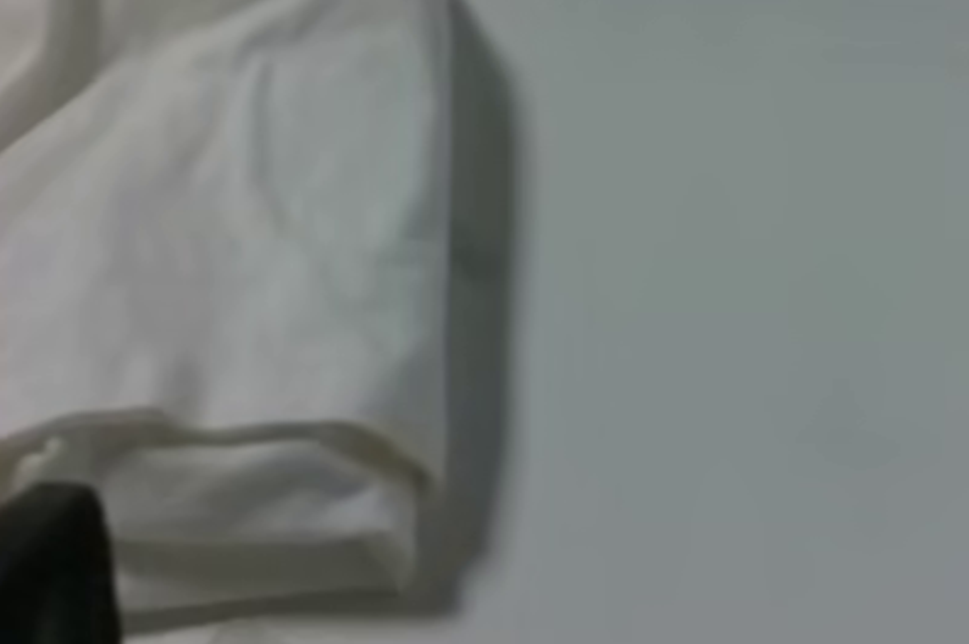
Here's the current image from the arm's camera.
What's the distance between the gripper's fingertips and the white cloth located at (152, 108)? 32.0 cm
